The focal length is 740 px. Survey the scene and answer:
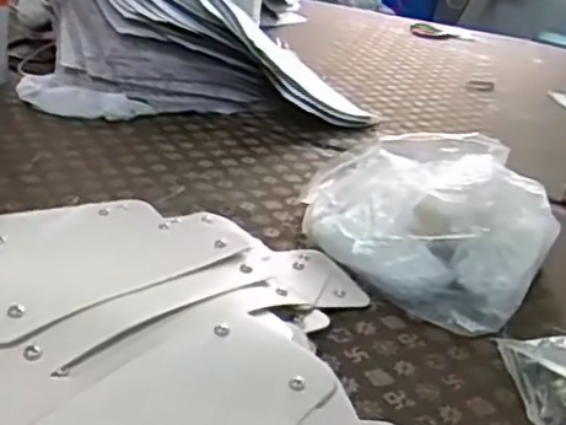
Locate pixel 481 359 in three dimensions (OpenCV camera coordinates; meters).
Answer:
(0.190, 0.140, 0.705)

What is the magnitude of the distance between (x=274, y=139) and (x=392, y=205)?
1.096 ft

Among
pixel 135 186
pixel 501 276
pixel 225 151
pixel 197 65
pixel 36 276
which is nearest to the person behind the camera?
pixel 36 276

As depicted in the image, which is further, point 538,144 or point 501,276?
point 538,144

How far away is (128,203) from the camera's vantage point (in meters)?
0.866

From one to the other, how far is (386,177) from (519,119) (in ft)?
2.151

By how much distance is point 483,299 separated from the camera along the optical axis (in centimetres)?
77.3

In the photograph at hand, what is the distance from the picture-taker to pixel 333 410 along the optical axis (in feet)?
1.811

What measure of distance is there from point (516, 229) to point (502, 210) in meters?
0.027

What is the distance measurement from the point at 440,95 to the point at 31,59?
0.759 metres

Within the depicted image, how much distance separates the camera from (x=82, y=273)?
0.617m

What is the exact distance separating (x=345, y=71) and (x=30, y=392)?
110.9 cm

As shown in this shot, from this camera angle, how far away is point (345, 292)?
762 mm

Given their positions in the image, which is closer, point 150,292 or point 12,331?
point 12,331

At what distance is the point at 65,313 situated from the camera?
22.13 inches

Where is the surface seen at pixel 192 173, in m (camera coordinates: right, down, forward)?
(-0.119, -0.051, 0.968)

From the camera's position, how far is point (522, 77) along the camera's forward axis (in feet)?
5.274

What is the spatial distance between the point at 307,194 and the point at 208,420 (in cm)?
40.7

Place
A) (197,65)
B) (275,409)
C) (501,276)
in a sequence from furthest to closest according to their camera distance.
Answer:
(197,65), (501,276), (275,409)

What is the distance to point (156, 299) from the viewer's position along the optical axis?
600 mm

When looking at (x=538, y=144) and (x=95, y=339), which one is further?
(x=538, y=144)

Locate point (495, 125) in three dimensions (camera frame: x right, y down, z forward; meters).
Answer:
(0.387, -0.158, 1.342)

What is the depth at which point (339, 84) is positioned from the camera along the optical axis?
1422mm
